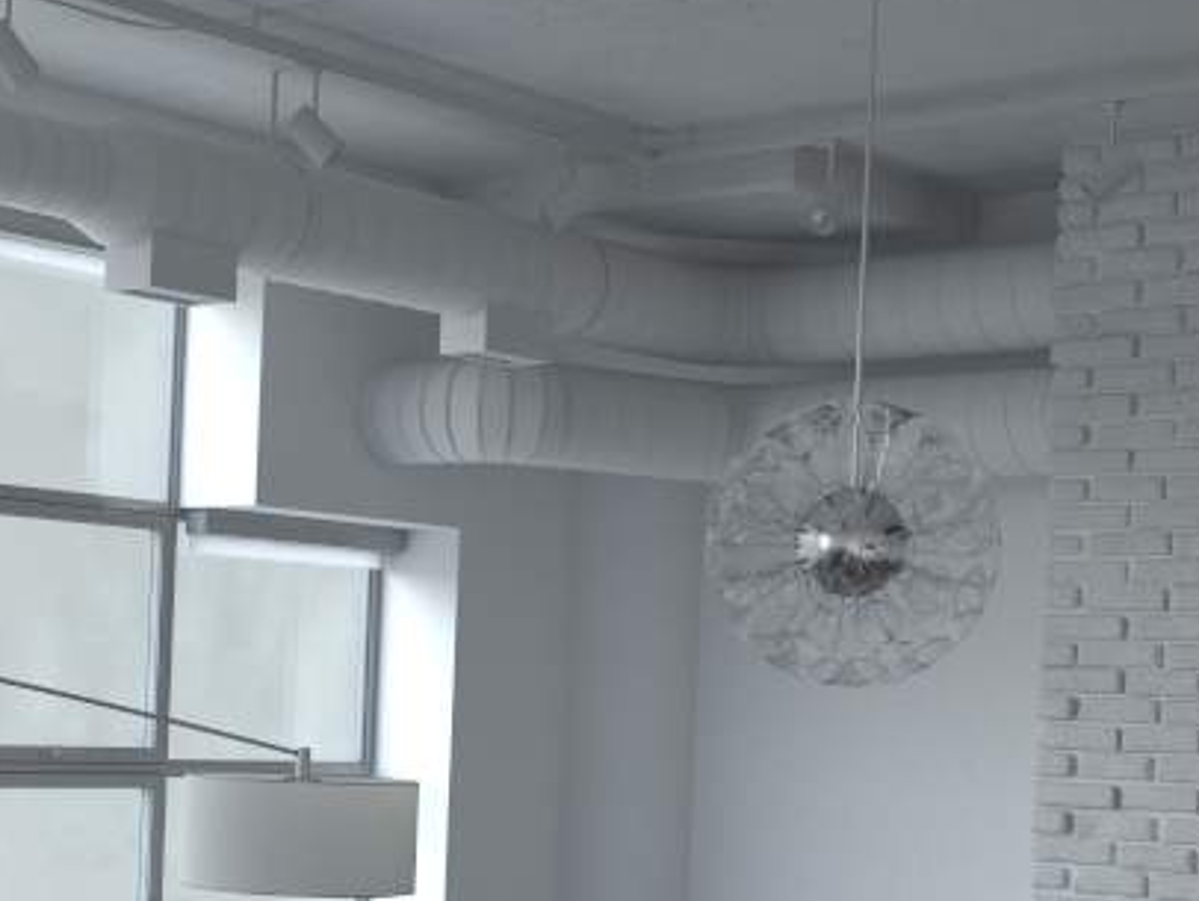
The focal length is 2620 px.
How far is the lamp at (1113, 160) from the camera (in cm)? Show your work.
Edge pixels: (1122, 104), (1089, 195)
Real span ≈ 23.8 cm
Apparent span = √((1122 - 1089)² + (195 - 104)²) = 97 px
Distance = focal length · real span / apparent span = 2620 · 23.8 / 97 = 642.8 cm
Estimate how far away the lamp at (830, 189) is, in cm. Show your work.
Edge pixels: (816, 147), (829, 235)
Real span ≈ 23.8 cm
Apparent span = √((829 - 816)² + (235 - 147)²) = 89 px
Distance = focal length · real span / apparent span = 2620 · 23.8 / 89 = 700.6 cm
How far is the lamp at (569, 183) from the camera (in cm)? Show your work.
Edge pixels: (580, 158), (552, 226)
Real span ≈ 19.7 cm
Apparent span = √((580 - 552)² + (226 - 158)²) = 74 px
Distance = focal length · real span / apparent span = 2620 · 19.7 / 74 = 697.5 cm
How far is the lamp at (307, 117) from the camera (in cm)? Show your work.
Edge pixels: (323, 70), (283, 140)
Real span ≈ 19.7 cm
Apparent span = √((323 - 283)² + (140 - 70)²) = 81 px
Distance = focal length · real span / apparent span = 2620 · 19.7 / 81 = 637.2 cm
